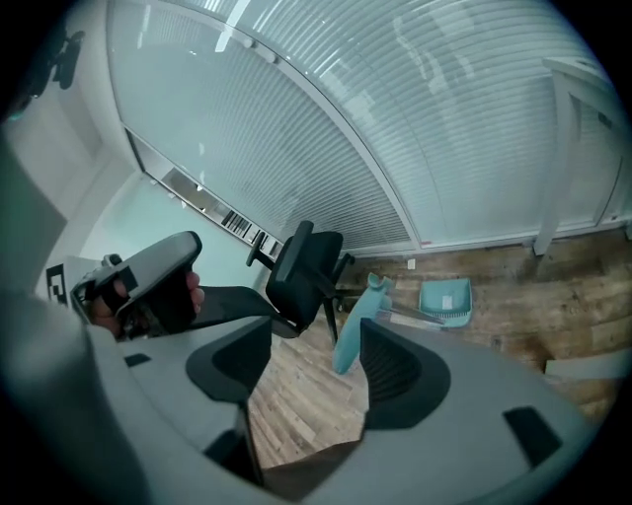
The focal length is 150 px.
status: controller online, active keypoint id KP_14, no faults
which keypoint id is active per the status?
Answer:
The active keypoint id is KP_14.
From the black office chair @ (306, 266), how far is the spot @ (446, 299) (centimeters)?
Answer:
Approx. 66.8 centimetres.
Please report the distance between the lens and the black office chair @ (306, 266). Give it in centimeters.
Answer:
Approx. 52.7 centimetres.
Between the spot at (411, 280) and the spot at (241, 272), how much farther out is the latter (centimeters)?
Answer:
Approx. 122.9 centimetres.
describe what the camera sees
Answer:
A fisheye view past grey gripper jaws shows a wood-look floor with a black chair and teal plastic items, a hand holding a grey and black device at left, and glass panels with blinds behind.
Can you tell how far the spot at (440, 233) is from the camera (centimeters)?
Answer:
Approx. 58.6 centimetres.
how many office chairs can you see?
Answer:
There is one office chair in view.
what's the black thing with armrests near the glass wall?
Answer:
an office chair
